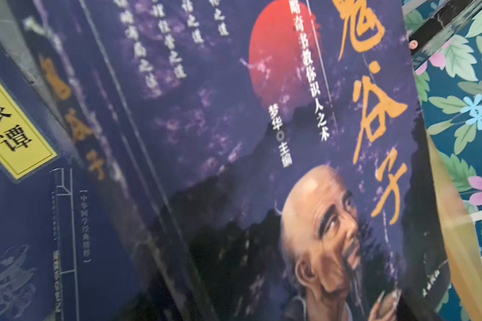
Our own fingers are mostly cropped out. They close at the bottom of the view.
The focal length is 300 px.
Measured in the wrist cam image, the book at (232, 82)'s vertical distance from the end effector's aim line is 6.0cm up.
In the pointing direction, the distance still to close between the jaws and the book at (232, 82) is 2.4cm.
The side offset from the fingertips to the book at (232, 82) works out to 1.1cm left.
